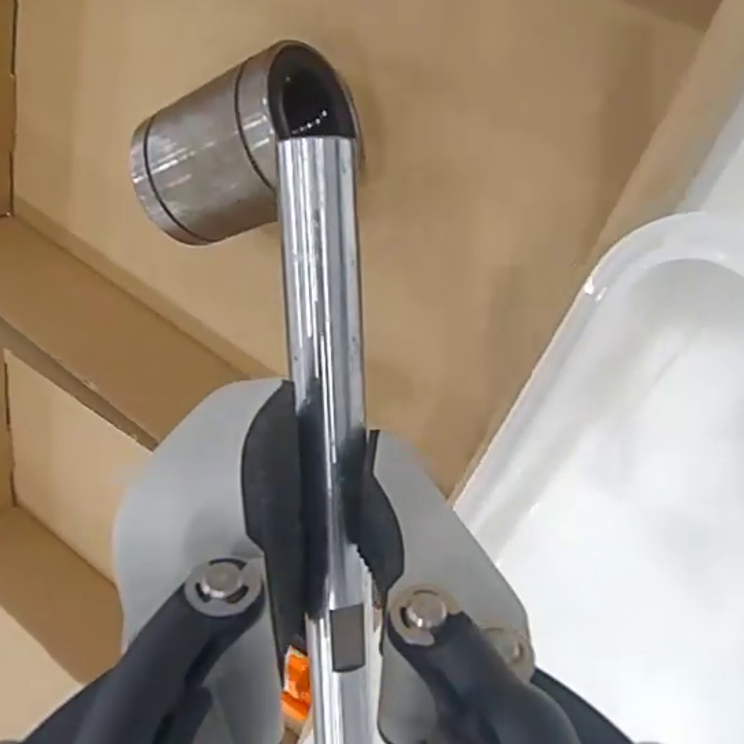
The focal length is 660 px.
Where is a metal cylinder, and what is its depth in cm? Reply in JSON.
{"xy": [208, 152], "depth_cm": 21.4}
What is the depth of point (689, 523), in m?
0.222
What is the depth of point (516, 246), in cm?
22.0
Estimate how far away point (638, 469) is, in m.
0.225
